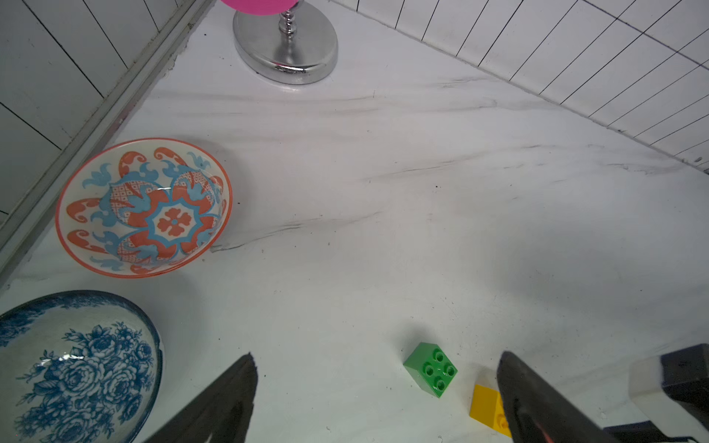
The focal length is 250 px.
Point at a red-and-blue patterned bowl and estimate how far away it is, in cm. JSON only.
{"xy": [144, 208], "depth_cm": 24.4}
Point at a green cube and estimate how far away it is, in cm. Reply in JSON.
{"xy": [429, 366], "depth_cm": 23.7}
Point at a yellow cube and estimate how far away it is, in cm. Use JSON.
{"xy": [486, 408], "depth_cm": 7.0}
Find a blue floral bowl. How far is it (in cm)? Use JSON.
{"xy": [79, 342], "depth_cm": 20.0}
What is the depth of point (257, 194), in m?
0.287
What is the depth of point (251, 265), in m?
0.262
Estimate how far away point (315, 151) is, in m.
0.325
